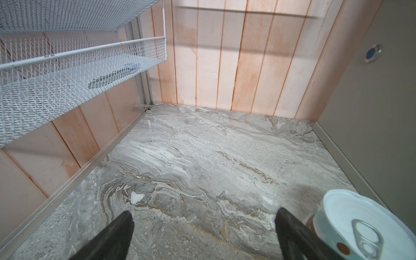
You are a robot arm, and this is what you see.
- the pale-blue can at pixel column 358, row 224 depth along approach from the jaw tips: 2.7 cm
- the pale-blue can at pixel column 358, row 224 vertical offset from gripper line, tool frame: down: 5.1 cm
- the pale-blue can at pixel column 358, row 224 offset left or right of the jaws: right: 15.3 cm
